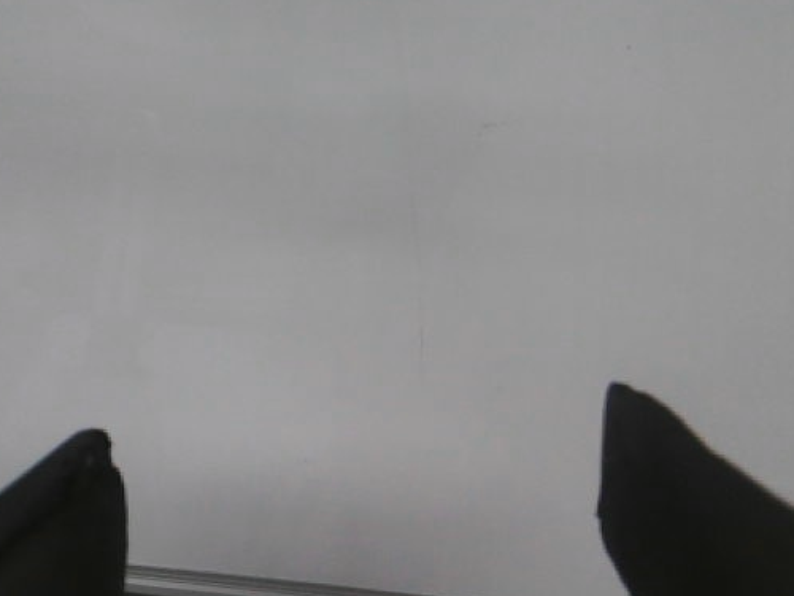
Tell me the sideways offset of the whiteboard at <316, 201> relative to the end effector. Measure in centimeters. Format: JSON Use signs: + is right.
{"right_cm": -1.9}
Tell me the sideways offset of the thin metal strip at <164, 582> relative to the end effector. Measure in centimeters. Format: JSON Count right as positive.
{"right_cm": -10.2}
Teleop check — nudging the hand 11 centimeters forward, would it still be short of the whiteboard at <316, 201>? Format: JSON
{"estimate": true}
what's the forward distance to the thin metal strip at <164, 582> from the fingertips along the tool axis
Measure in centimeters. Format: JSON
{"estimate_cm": 22.5}
